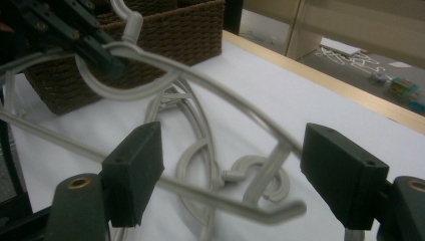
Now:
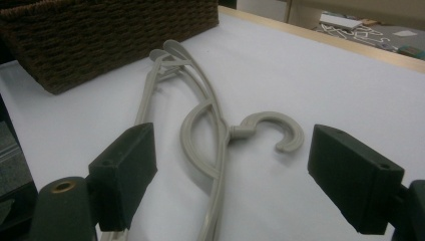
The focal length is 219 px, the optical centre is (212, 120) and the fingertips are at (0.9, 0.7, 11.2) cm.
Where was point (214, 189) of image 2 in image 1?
[202, 234]
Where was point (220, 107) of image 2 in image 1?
[214, 149]
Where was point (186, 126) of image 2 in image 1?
[183, 163]
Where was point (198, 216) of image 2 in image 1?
out of view
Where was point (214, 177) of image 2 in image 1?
[203, 223]
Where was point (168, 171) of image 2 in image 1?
[161, 209]
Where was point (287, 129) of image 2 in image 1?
[275, 175]
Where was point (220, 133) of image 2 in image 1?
[212, 175]
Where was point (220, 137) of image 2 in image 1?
[212, 179]
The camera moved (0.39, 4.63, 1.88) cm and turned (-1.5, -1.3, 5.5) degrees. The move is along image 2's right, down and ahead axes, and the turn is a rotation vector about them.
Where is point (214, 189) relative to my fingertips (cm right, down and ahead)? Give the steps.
Match in image 1: (202, 234)
Lens distortion: small
Without the rotation = (202, 234) rotated by (1.5, 1.3, -5.5) degrees = (218, 227)
Disparity in y = 227 - 189 = 38 px
Pixels from centre = 227 - 120 = 107 px
Depth = (focal length · move down - pixels from centre · move ahead) / disparity = (219 · 4.63 - 107 · 1.88) / 38 = (1013.97 - 201.16) / 38 = 812.81 / 38 = 21.4 cm
Right of the camera = (x - centre x) · depth / focal length = (214 - 212) · 21.4 / 219 = 0.2 cm
Down from the camera = (y - centre y) · depth / focal length = (189 - 120) · 21.4 / 219 = 6.7 cm
From the fingertips = (right, down, depth) - fingertips = (0.2, 6.7, 21.4) - (0.9, 0.7, 11.2) = (-0.7, 6.0, 10.2) cm
Between the fingers? no
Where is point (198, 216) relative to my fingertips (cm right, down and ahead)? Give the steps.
Match in image 1: out of view, so can't triangulate
Depth by eye ≈ 19.7 cm
Right of the camera = (x - centre x) · depth / focal length = (198 - 212) · 19.7 / 219 = -1.3 cm
Down from the camera = (y - centre y) · depth / focal length = (216 - 120) · 19.7 / 219 = 8.6 cm
From the fingertips = (right, down, depth) - fingertips = (-1.3, 8.6, 19.7) - (0.9, 0.7, 11.2) = (-2.2, 7.9, 8.5) cm
Between the fingers? no
